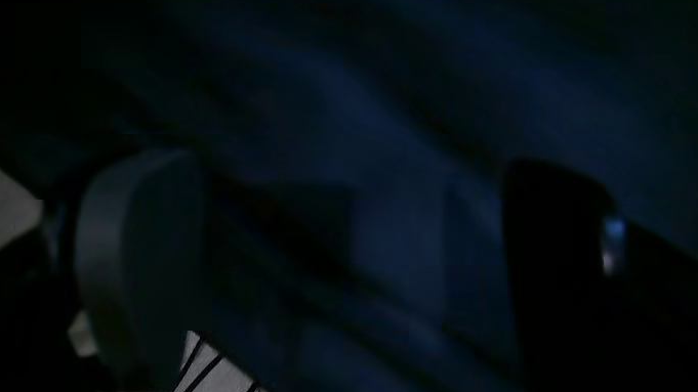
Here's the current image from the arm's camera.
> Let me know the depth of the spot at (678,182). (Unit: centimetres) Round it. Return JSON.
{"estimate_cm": 15}
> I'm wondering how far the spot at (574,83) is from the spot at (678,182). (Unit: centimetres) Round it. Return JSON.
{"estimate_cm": 4}
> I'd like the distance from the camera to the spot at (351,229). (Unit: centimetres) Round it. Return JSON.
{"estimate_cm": 17}
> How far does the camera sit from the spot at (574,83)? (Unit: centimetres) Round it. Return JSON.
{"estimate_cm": 15}
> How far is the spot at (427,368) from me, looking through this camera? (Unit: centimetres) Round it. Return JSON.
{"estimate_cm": 16}
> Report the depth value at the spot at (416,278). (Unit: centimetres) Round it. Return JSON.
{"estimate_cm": 16}
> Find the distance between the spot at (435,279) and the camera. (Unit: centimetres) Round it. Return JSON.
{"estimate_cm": 16}
